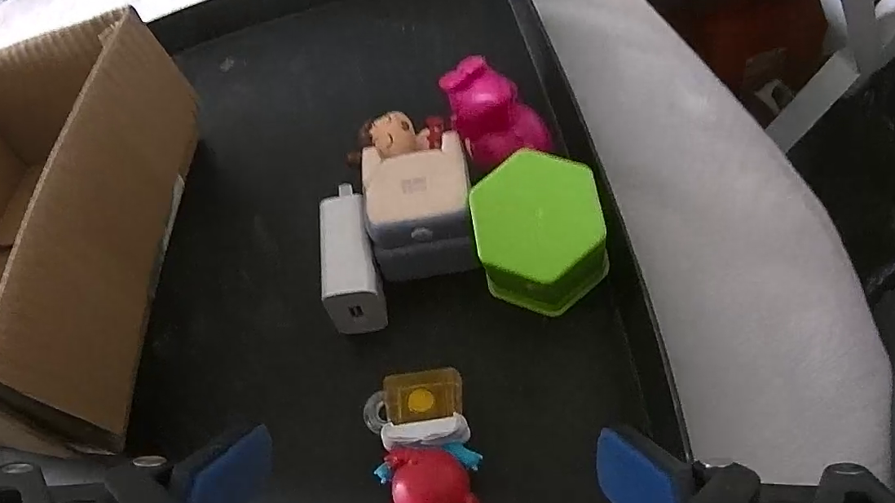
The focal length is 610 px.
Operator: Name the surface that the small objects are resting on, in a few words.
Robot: A black tray
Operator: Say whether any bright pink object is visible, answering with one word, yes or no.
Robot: Yes
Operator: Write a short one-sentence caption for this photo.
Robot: A robot gripper hovers over small toys, a white charger and a green hexagonal container.
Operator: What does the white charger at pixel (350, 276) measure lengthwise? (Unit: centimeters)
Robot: 5.0
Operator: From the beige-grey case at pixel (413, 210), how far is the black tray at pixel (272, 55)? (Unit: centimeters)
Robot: 17.5
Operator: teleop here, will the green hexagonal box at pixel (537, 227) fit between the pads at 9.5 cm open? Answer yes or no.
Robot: Yes
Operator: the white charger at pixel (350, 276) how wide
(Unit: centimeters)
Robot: 1.8
